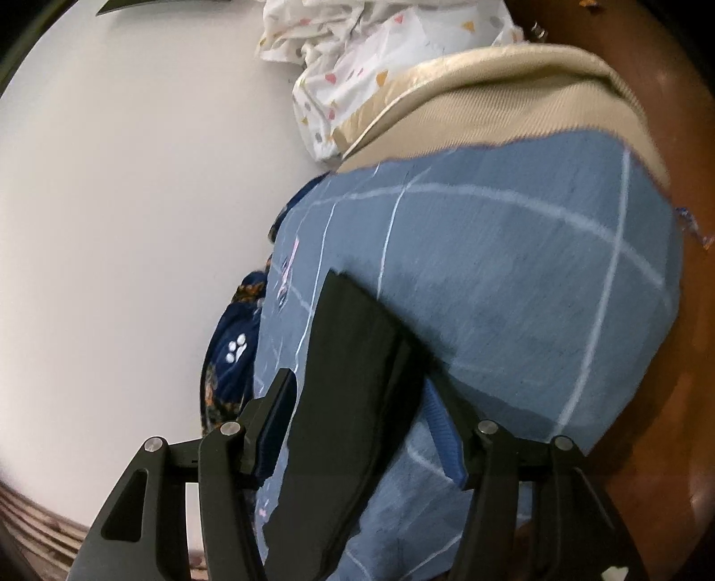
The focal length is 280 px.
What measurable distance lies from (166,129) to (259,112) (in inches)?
11.02

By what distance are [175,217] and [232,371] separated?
436 millimetres

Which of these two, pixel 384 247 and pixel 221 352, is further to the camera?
pixel 221 352

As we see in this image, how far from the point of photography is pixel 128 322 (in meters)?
0.590

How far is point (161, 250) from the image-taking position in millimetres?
602

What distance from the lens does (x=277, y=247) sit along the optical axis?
22.93 inches

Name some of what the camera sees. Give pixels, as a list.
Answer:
- white patterned cloth [357,57]
- pants [348,348]
- wooden floor [670,402]

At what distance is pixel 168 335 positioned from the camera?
65.2cm

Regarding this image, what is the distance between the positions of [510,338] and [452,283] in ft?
0.126

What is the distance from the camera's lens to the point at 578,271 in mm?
76

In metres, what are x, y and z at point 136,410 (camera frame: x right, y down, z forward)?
(-0.708, 0.345, 0.632)

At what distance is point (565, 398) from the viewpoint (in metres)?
0.074

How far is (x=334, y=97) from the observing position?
460mm

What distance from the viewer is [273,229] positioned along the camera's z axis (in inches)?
23.71

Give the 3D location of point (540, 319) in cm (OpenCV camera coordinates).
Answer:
(6.8, 0.6, 8.5)

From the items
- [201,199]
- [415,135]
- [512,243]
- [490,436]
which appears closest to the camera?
[490,436]

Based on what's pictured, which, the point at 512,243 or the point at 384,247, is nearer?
the point at 512,243

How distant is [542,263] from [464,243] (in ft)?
0.127
